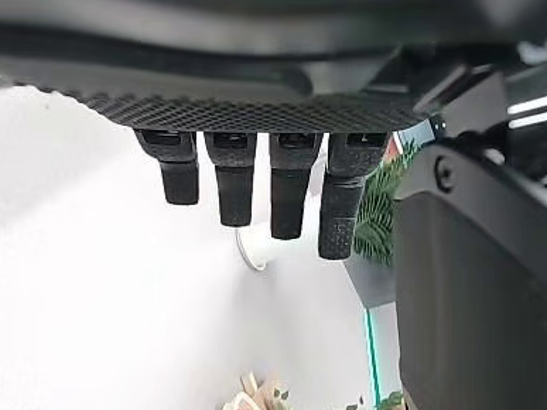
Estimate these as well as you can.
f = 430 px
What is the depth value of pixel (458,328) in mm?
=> Estimated at 62 mm.
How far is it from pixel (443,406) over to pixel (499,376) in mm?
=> Roughly 16 mm.
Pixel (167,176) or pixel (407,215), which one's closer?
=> The closer one is pixel (407,215).
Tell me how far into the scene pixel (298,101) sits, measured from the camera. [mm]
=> Around 69 mm.
